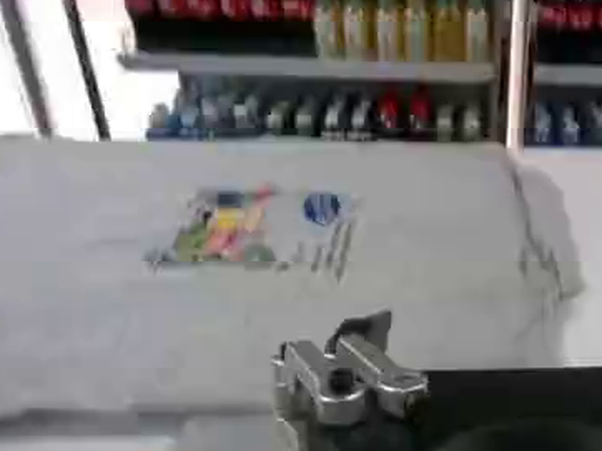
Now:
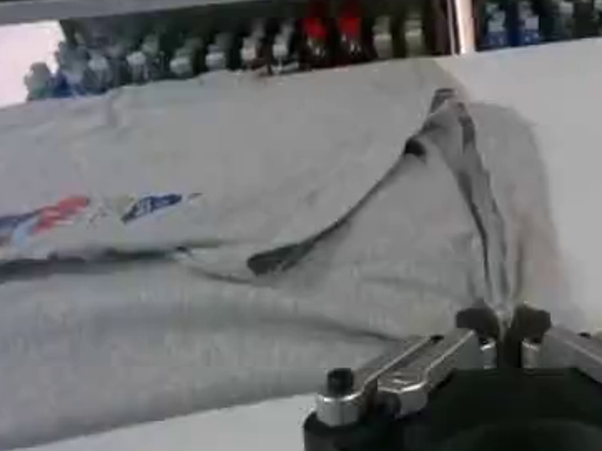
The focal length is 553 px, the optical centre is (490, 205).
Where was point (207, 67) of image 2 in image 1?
[295, 125]
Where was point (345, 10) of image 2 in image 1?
[414, 96]
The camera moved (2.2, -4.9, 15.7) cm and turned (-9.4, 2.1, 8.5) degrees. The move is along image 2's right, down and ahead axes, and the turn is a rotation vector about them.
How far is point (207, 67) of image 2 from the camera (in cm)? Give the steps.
Same point in image 1: (295, 125)
Lens distortion: small
Corrected for the turn = (295, 125) rotated by (9.4, -2.1, -8.5) degrees = (248, 61)
Shift in x = 248 - 207 = 41 px
Pixels from centre = 248 - 490 = -242 px
Depth = (focal length * move right - pixels from centre * move ahead) / shift = (553 * 2.2 - (-242) * 15.7) / 41 = (1216.6 - (-3799.4)) / 41 = 5016 / 41 = 122.3 cm
